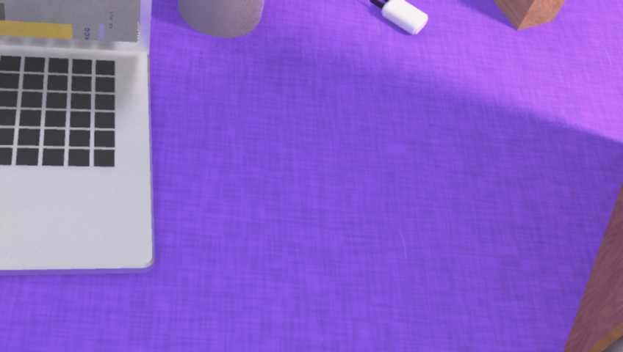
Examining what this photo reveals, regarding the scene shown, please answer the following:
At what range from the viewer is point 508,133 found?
76.3 centimetres

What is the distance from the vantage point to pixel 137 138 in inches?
25.75

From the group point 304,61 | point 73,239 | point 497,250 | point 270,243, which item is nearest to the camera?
point 73,239

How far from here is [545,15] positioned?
0.854m

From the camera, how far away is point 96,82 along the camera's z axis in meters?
0.677

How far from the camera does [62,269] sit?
0.578 metres

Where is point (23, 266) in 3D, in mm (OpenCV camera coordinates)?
(-202, 64, 570)

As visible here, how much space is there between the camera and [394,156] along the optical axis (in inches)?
28.20

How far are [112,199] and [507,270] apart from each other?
32.3 centimetres

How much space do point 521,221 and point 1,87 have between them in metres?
0.449

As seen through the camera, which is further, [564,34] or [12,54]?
[564,34]

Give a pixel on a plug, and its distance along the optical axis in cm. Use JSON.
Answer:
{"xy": [402, 15], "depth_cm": 80.4}

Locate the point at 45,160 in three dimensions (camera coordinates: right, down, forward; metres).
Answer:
(-0.204, -0.012, 0.622)

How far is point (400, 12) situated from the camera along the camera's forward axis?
0.804 meters

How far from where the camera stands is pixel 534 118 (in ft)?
2.564

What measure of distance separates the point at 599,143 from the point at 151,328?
462mm

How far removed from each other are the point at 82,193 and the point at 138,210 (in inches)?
1.73

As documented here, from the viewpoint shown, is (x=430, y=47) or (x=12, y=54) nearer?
(x=12, y=54)
